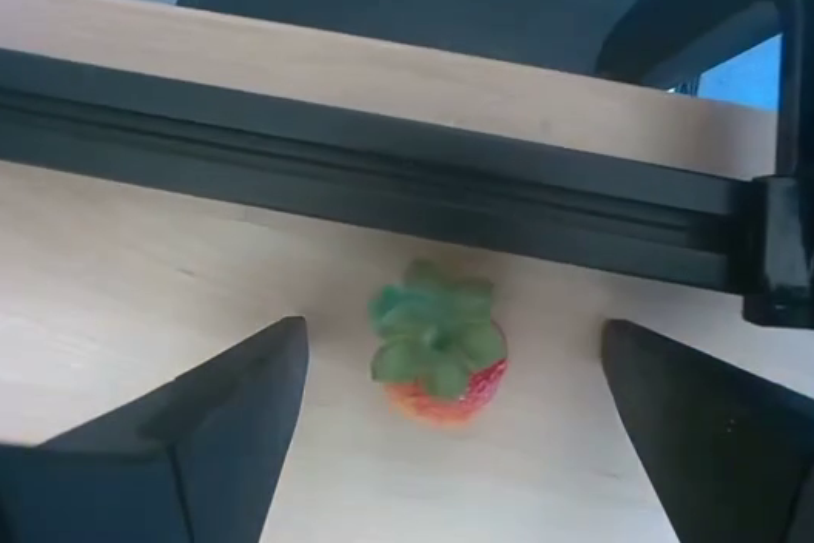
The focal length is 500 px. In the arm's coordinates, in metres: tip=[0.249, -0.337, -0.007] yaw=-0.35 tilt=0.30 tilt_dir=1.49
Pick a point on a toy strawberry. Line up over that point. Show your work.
Toy strawberry: pixel (440, 358)
Spot straight below the gripper: (466, 351)
Error right in the image ≈ -0.005 m
Error up in the image ≈ 0.001 m
Image right, in the arm's axes = (cos(yaw), sin(yaw)) = (cos(-0.35), sin(-0.35)) = (0.939, -0.343)
Image up, in the arm's axes = (-sin(yaw), cos(yaw)) = (0.343, 0.939)
Move = error right × image right + error up × image up = -0.005 × (0.939, -0.343) + 0.001 × (0.343, 0.939) = (-0.004, 0.003) m
Goal = tip + move = (0.249, -0.337) + (-0.004, 0.003) = (0.245, -0.334) m
Length of the move = √((-0.004)² + 0.003²) = 0.005 m
Lined up to begin with (within 0.02 m)? 0.005 < 0.02, so yes
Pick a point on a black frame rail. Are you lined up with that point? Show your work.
Black frame rail: pixel (322, 150)
Spot straight below the gripper: (466, 351)
Error right in the image ≈ -0.024 m
Error up in the image ≈ 0.039 m
Image right, in the arm's axes = (cos(yaw), sin(yaw)) = (cos(-0.35), sin(-0.35)) = (0.939, -0.343)
Image up, in the arm's axes = (-sin(yaw), cos(yaw)) = (0.343, 0.939)
Move = error right × image right + error up × image up = -0.024 × (0.939, -0.343) + 0.039 × (0.343, 0.939) = (-0.009, 0.045) m
Goal = tip + move = (0.249, -0.337) + (-0.009, 0.045) = (0.240, -0.292) m
Length of the move = √((-0.009)² + 0.045²) = 0.046 m
Lined up (within 0.02 m)? 0.046 ≥ 0.02, so no
